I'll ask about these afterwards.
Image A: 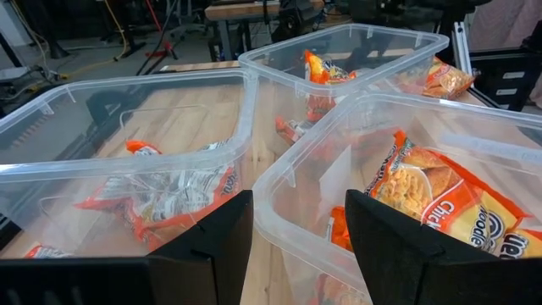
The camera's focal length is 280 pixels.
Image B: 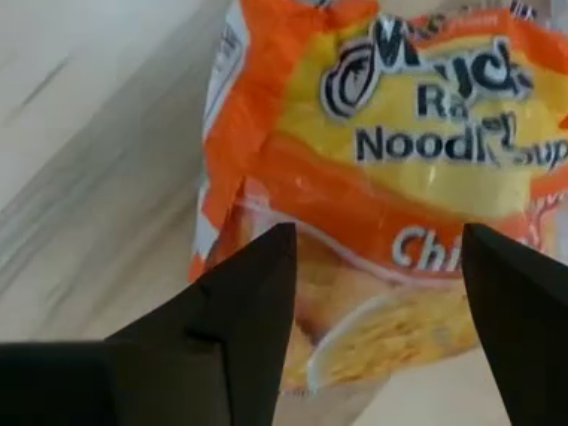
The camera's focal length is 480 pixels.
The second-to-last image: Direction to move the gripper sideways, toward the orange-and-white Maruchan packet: right.
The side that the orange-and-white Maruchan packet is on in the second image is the right.
